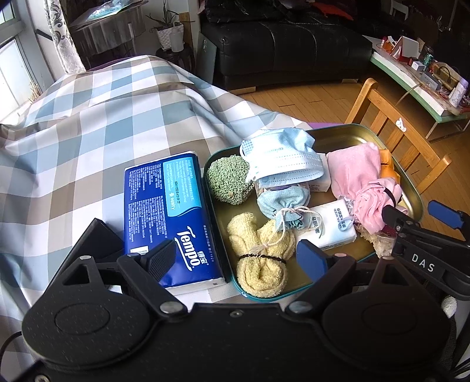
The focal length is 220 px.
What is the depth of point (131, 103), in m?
0.41
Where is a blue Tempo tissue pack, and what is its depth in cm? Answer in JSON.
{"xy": [164, 198], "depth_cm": 22.7}
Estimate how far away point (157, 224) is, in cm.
21.1
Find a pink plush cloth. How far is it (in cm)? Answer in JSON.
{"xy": [353, 166], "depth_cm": 25.7}
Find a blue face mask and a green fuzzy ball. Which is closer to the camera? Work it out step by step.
Blue face mask: at (281, 157), depth ≈ 20.1 cm
Green fuzzy ball: at (227, 173), depth ≈ 25.9 cm
Comparison: 20.1 < 25.9
Closer to the camera: blue face mask
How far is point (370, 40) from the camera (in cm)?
113.8
